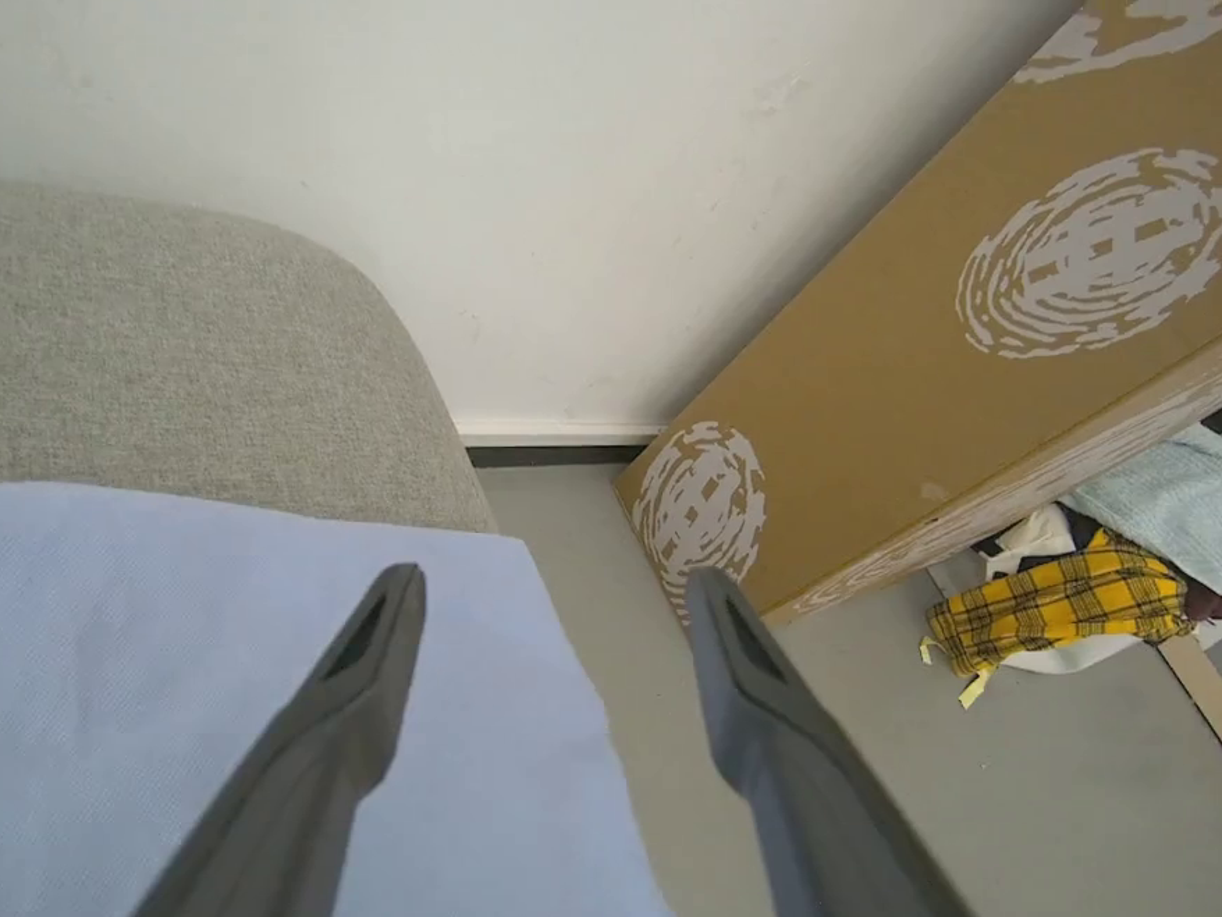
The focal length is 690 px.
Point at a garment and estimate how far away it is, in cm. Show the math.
Location: (1187, 497)
Edges: (1154, 551), (1221, 437)
Apparent span = sqrt((1221 - 1154)**2 + (551 - 437)**2) = 132 px
Actual span ~ 15.5 cm
Depth = focal length * actual span / apparent span = 690 * 15.5 / 132 = 81.0 cm
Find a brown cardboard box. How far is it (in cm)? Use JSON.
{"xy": [1175, 212], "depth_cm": 43.9}
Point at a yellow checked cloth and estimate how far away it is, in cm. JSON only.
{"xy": [1107, 592], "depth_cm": 84.5}
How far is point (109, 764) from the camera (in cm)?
15.0
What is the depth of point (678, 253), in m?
0.61
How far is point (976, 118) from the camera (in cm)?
52.5
